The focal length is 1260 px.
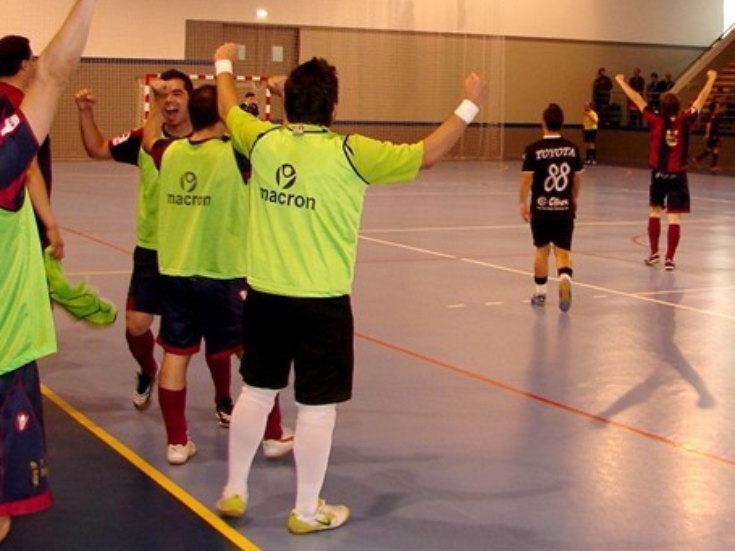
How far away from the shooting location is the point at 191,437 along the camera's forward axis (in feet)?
22.6

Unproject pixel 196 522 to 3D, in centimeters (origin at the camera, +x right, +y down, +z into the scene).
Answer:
(-72, 104, 546)

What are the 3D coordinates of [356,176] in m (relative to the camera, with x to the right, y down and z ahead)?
(-0.04, -0.40, 5.08)

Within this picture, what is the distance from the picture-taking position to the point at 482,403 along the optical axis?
7587 mm

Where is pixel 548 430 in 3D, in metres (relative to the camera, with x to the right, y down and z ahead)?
(1.00, 0.86, 6.95)

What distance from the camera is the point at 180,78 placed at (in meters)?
6.65

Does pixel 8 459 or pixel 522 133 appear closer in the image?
pixel 8 459

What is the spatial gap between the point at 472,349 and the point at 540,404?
5.47ft

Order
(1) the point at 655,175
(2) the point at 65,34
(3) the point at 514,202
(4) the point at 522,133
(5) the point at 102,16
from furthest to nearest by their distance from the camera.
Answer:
(4) the point at 522,133, (5) the point at 102,16, (3) the point at 514,202, (1) the point at 655,175, (2) the point at 65,34

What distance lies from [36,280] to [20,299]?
12 centimetres

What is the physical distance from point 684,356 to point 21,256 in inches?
240

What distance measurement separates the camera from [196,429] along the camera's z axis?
7.03m

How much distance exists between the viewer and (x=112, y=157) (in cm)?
715

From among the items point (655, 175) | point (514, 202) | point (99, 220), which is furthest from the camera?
point (514, 202)

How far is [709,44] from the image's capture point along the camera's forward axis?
120ft

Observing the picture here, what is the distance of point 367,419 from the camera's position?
23.8 ft

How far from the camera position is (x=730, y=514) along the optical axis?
555cm

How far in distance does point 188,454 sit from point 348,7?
2585cm

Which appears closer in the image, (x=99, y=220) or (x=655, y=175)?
(x=655, y=175)

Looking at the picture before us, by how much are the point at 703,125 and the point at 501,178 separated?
808 centimetres

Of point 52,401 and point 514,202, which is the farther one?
point 514,202

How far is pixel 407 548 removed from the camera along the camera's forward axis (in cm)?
517

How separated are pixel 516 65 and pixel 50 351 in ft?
101
